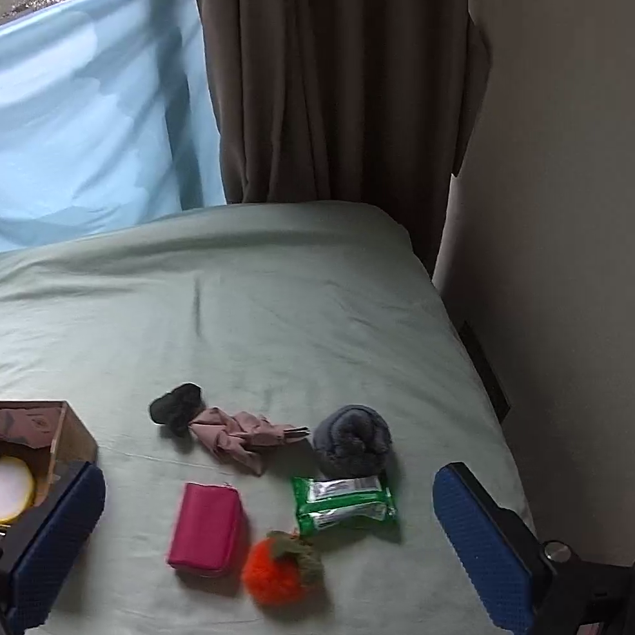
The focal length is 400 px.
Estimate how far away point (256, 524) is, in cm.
41.3
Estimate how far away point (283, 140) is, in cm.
75.9
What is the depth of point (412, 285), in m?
0.659
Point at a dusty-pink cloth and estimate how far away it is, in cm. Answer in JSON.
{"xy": [231, 436], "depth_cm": 46.1}
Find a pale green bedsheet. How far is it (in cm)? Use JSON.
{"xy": [295, 311], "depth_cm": 62.7}
